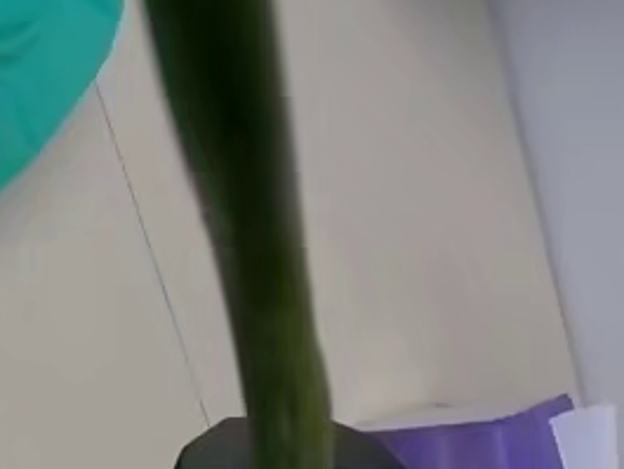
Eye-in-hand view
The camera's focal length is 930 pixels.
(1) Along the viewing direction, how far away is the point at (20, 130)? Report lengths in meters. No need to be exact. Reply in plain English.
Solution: The distance from the camera to the point at (20, 130) is 0.19 meters.
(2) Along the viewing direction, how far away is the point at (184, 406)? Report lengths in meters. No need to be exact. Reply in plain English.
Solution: The distance from the camera to the point at (184, 406) is 0.25 meters.
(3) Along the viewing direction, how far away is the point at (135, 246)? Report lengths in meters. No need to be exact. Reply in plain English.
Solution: The distance from the camera to the point at (135, 246) is 0.25 meters.
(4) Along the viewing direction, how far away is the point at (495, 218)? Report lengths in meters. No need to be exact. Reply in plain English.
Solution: The distance from the camera to the point at (495, 218) is 0.57 meters.
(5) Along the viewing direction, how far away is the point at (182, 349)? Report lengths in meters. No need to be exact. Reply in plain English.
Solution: The distance from the camera to the point at (182, 349) is 0.26 meters.
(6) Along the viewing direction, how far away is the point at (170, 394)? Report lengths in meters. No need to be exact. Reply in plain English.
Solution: The distance from the camera to the point at (170, 394) is 0.25 meters.
